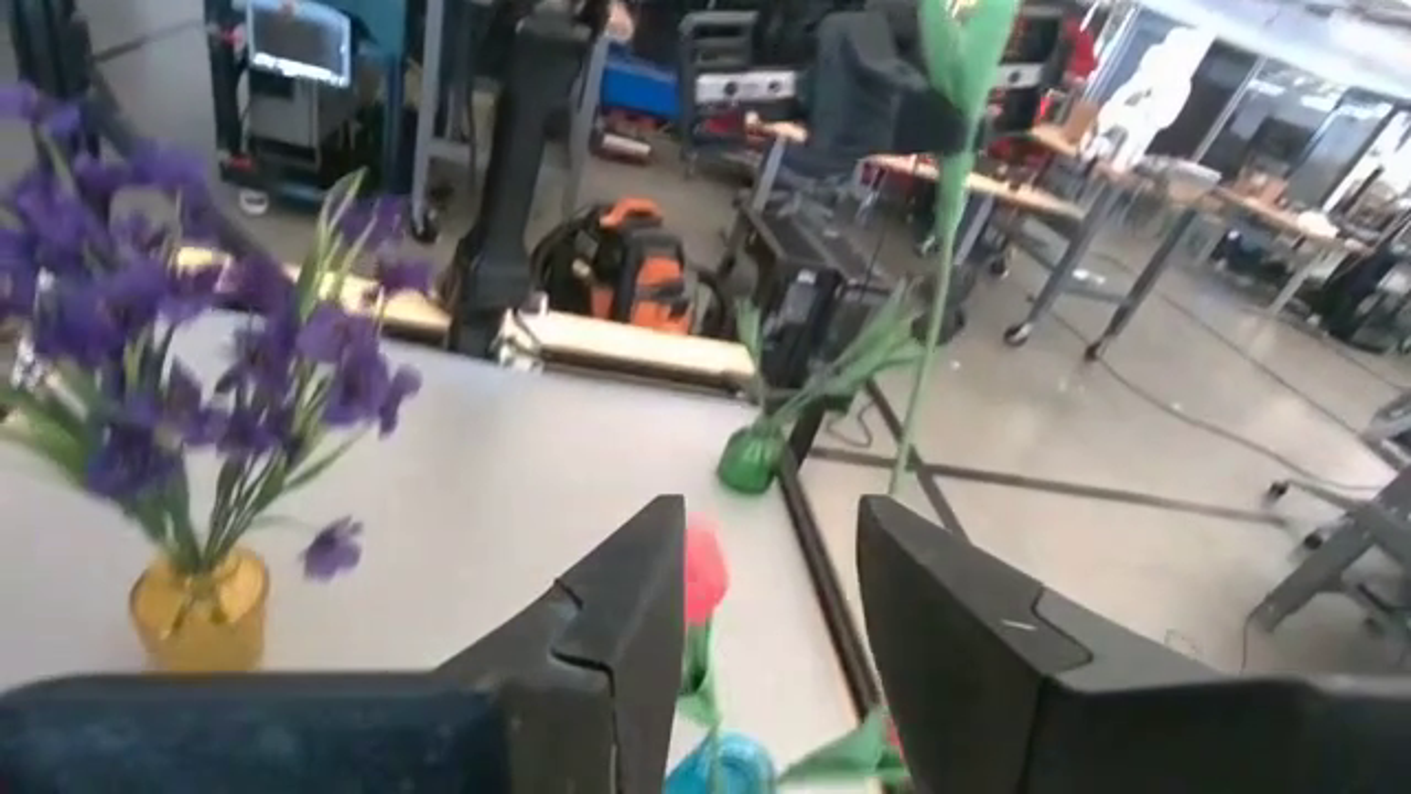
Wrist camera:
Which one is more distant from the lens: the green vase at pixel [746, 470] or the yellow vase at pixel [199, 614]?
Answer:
the green vase
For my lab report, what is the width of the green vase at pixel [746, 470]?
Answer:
6.1 cm
